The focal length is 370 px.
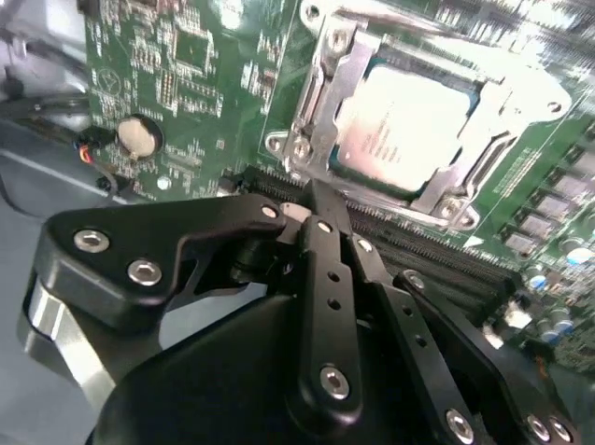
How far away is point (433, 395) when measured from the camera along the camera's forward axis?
70 mm

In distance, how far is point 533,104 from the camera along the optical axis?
13.4 cm

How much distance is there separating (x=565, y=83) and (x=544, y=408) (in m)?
0.11

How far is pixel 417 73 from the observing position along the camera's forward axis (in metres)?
0.14

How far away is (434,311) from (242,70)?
0.397 feet

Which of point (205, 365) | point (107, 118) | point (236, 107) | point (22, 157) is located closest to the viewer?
point (205, 365)

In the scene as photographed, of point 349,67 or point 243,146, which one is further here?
point 243,146

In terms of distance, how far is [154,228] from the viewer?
0.08m

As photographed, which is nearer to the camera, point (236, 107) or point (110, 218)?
point (110, 218)

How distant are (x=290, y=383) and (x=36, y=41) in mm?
221

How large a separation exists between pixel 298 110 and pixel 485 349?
111mm

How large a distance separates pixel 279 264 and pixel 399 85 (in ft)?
0.26

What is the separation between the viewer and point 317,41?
0.14 meters

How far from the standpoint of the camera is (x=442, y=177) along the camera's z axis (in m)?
0.15

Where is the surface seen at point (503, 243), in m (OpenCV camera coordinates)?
(0.093, 0.010, 0.166)

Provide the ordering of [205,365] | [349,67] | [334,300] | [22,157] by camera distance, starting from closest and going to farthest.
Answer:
[205,365] → [334,300] → [349,67] → [22,157]

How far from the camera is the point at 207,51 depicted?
15.6cm

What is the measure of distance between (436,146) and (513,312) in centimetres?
9.0

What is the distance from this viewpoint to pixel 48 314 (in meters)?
0.07

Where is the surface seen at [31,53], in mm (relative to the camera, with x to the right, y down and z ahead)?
(-143, -91, 195)

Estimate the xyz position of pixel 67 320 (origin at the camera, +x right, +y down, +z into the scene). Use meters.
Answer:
(-0.043, 0.018, 0.069)

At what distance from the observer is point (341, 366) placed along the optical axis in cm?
6.8

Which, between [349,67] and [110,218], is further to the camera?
[349,67]
